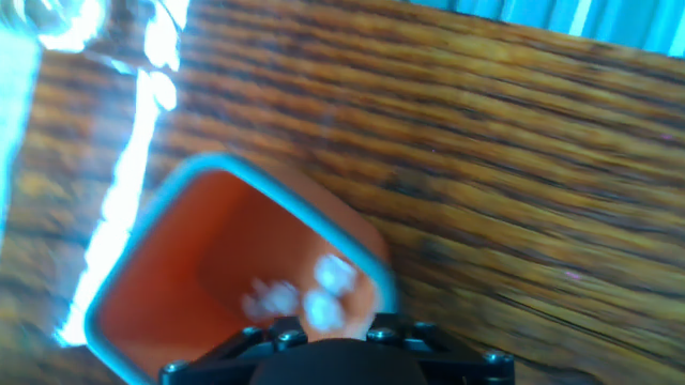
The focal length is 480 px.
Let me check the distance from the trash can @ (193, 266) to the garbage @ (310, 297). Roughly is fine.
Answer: 11 cm
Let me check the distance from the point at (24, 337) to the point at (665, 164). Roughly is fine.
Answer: 60 cm
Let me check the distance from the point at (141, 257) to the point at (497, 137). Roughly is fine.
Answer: 29 cm
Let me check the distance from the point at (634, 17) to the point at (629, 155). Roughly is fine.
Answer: 11 cm
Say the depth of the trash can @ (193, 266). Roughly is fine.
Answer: 43 cm
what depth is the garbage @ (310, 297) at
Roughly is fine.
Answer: 43 cm
